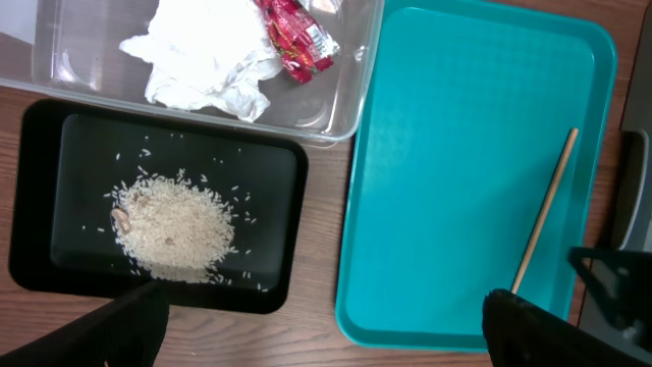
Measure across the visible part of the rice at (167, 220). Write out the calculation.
Actual span ≈ 12.4 cm
Opposite edges: (129, 187), (215, 262)
Span in pixels = sqrt((215 - 129)^2 + (262 - 187)^2) = 114 px
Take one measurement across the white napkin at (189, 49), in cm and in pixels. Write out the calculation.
Actual span ≈ 15.3 cm
Opposite edges: (130, 39), (281, 66)
Span in pixels = sqrt((281 - 130)^2 + (66 - 39)^2) = 153 px
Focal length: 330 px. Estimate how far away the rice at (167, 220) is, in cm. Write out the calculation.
Depth = focal length * actual span / span in pixels = 330 * 12.4 / 114 = 35.9 cm
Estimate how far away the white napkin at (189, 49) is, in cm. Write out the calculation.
Depth = focal length * actual span / span in pixels = 330 * 15.3 / 153 = 33.0 cm
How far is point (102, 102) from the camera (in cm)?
30.2
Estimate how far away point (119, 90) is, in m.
0.345
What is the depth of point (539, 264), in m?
0.424
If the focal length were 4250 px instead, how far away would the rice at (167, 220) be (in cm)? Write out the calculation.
Depth = focal length * actual span / span in pixels = 4250 * 12.4 / 114 = 462.3 cm
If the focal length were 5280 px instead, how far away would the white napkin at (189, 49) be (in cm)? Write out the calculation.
Depth = focal length * actual span / span in pixels = 5280 * 15.3 / 153 = 528.0 cm
